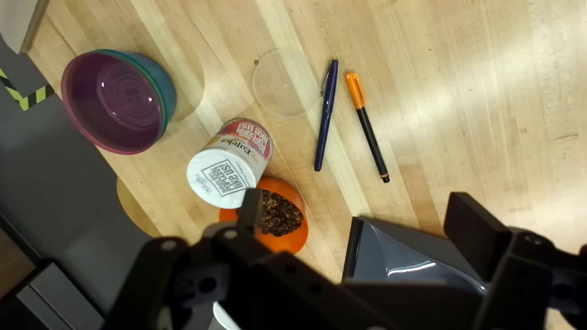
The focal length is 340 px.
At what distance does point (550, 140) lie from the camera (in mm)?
367

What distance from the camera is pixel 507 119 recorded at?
36.4 centimetres

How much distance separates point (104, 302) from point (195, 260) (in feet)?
7.630

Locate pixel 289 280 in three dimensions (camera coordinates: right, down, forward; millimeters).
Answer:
(-1, 29, 85)

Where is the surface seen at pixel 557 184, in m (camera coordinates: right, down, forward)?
(0.304, 0.022, 0.389)

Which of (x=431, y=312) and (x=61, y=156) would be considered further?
(x=61, y=156)

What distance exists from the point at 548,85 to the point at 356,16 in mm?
206

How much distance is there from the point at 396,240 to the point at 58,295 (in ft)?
6.610

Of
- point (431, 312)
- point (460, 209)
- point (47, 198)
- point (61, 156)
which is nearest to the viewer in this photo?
point (431, 312)

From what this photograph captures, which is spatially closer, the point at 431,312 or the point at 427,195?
the point at 431,312

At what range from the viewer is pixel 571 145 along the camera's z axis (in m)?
0.366

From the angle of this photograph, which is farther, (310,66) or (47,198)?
(47,198)

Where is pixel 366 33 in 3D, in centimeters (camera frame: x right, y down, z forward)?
(7.4, -13.7, 34.7)

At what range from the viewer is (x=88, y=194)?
1603 mm

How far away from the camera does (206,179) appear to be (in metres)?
0.368

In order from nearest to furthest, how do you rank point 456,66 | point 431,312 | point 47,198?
1. point 431,312
2. point 456,66
3. point 47,198

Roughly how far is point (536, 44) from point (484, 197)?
0.179 meters

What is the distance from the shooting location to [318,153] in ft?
1.351

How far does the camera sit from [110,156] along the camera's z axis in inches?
19.28

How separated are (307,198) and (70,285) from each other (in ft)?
6.420

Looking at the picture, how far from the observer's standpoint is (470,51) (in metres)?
0.339

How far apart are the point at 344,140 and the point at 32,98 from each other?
5.173ft

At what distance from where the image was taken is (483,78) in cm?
34.9
